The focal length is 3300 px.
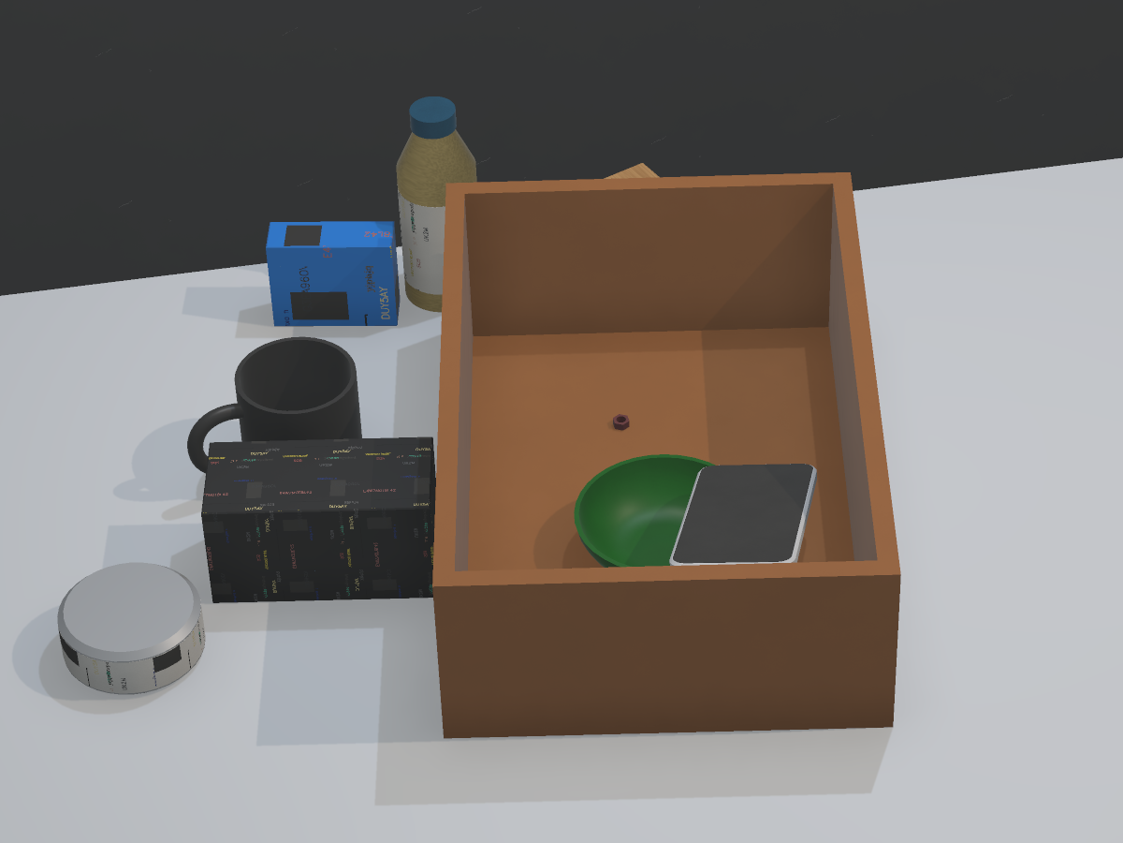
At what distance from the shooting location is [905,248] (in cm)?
225.7

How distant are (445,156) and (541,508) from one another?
25.0cm

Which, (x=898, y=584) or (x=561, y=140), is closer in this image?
(x=898, y=584)

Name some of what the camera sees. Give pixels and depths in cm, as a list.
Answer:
- bottle (426, 195): 215.6 cm

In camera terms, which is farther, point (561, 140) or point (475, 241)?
point (561, 140)

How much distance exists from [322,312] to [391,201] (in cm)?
45.3

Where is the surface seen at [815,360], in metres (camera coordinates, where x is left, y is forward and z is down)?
(-0.166, 2.163, -0.040)

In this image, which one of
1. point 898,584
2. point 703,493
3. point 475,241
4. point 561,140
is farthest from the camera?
point 561,140

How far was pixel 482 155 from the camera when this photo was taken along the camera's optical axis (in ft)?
8.620

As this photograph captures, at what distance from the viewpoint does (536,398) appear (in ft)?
7.024

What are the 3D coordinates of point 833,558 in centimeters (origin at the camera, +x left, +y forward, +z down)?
(-16.6, 201.6, 8.4)

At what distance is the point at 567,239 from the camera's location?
2141mm

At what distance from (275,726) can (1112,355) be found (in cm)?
61.9

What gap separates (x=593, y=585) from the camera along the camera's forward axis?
1.836 m

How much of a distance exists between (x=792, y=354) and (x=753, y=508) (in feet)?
0.768

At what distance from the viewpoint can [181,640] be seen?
76.24 inches

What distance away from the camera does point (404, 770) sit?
6.215ft

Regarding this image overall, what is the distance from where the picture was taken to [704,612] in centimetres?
184.9
